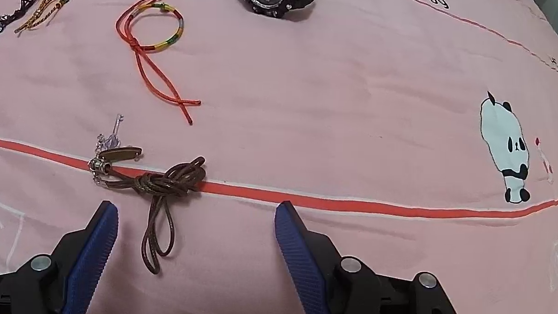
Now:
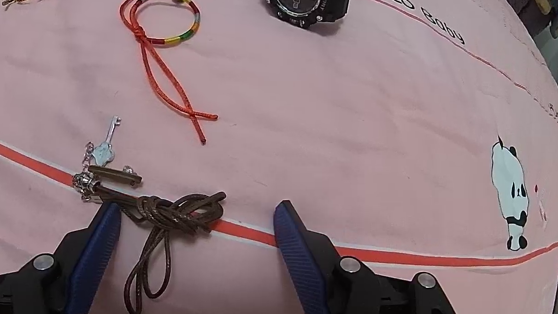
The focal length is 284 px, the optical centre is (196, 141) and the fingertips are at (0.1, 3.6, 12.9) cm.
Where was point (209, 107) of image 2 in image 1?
[194, 95]
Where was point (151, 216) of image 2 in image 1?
[148, 188]
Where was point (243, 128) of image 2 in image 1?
[225, 109]
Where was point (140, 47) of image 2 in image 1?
[135, 54]
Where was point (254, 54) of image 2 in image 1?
[232, 47]
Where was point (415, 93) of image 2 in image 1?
[390, 61]
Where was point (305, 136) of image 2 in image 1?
[280, 109]
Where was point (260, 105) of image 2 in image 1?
[237, 89]
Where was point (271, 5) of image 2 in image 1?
[247, 1]
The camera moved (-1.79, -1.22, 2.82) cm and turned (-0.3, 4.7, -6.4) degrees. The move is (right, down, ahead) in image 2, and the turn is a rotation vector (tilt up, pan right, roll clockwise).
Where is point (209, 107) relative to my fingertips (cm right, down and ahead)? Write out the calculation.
Same point in image 1: (194, 95)
Lens distortion: small
Without the rotation = (194, 95) rotated by (0.3, -4.7, 6.4) degrees = (176, 92)
Shift in x = 176 - 209 = -33 px
Pixels from centre = 176 - 196 = -20 px
Depth = (focal length * move right - pixels from centre * move ahead) / shift = (284 * (-1.79) - (-20) * 2.82) / (-33) = (-508.36 - (-56.4)) / (-33) = -451.96 / (-33) = 13.7 cm
Right of the camera = (x - centre x) * depth / focal length = (209 - 196) * 13.7 / 284 = 0.6 cm
Down from the camera = (y - centre y) * depth / focal length = (107 - 141) * 13.7 / 284 = -1.6 cm
Offset = (right, down, depth) - fingertips = (0.6, -1.6, 13.7) - (0.1, 3.6, 12.9) = (0.5, -5.2, 0.8) cm
Between the fingers? no
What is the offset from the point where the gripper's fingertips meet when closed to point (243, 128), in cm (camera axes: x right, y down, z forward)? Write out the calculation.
Same point in image 1: (225, 109)
Lens distortion: small
Without the rotation = (225, 109) rotated by (0.3, -4.7, 6.4) degrees = (205, 110)
Shift in x = 205 - 243 = -38 px
Pixels from centre = 205 - 196 = 9 px
Depth = (focal length * move right - pixels from centre * move ahead) / shift = (284 * (-1.79) - 9 * 2.82) / (-38) = (-508.36 - 25.38) / (-38) = -533.74 / (-38) = 14.0 cm
Right of the camera = (x - centre x) * depth / focal length = (243 - 196) * 14.0 / 284 = 2.3 cm
Down from the camera = (y - centre y) * depth / focal length = (128 - 141) * 14.0 / 284 = -0.6 cm
Offset = (right, down, depth) - fingertips = (2.3, -0.6, 14.0) - (0.1, 3.6, 12.9) = (2.2, -4.2, 1.1) cm
Between the fingers? no
